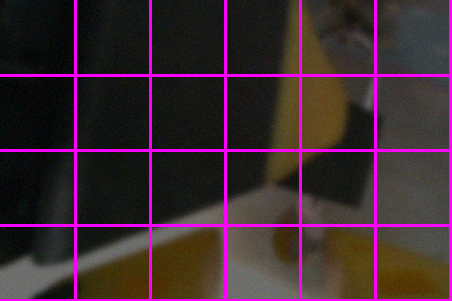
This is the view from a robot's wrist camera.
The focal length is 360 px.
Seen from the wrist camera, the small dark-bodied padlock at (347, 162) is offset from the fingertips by 0.02 m right.
